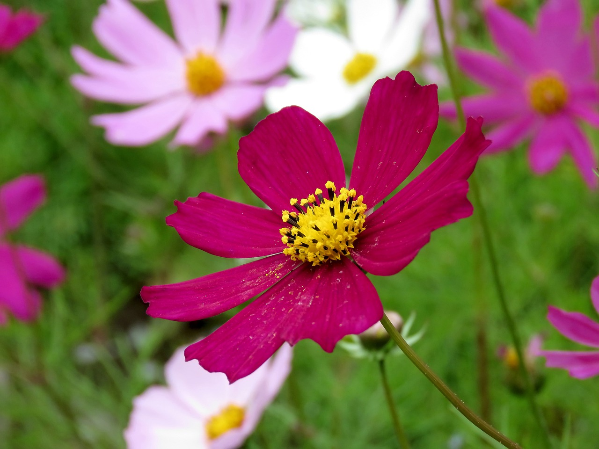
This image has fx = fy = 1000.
Determine the physical width of the flower disc floret at (323, 225).
1.8 cm
How long is the magenta cosmos flower at (316, 228) at its longest point?
6.7 cm
what is distance of the magenta cosmos flower at (316, 228) to the camera
18.3 cm
